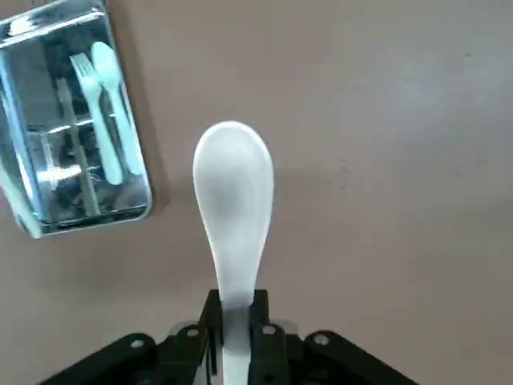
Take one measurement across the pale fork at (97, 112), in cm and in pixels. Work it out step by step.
Actual span ~ 16.5 cm
Edges: (80, 54), (119, 184)
Apparent span = sqrt((119 - 80)**2 + (184 - 54)**2) = 136 px
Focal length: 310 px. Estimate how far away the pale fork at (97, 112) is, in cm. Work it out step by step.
Distance from the camera = focal length * actual span / apparent span = 310 * 16.5 / 136 = 37.6 cm
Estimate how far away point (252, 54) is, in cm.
34.2
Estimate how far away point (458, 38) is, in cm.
30.1
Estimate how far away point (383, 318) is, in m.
0.362
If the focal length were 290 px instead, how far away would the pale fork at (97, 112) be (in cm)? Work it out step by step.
Distance from the camera = focal length * actual span / apparent span = 290 * 16.5 / 136 = 35.2 cm
